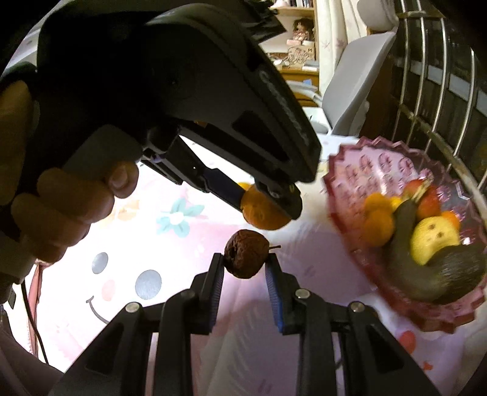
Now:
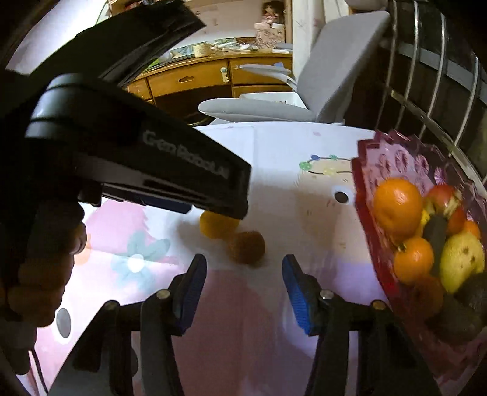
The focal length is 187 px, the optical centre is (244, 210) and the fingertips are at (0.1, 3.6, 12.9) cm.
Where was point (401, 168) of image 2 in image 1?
[384, 168]
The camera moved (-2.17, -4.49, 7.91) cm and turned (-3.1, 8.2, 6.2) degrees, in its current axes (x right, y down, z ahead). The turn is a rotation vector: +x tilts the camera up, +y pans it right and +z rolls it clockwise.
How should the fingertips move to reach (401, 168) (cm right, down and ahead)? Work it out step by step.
Match in image 1: (384, 168)
Lens distortion: too large to triangulate
Depth ≈ 16.4 cm
Right of the camera ≈ 19.2 cm
Down from the camera ≈ -5.1 cm
Offset = (right, down, depth) - fingertips = (19.2, -5.1, 16.4) - (0.1, 3.6, 12.9) = (19.1, -8.7, 3.5) cm
Between the fingers? no
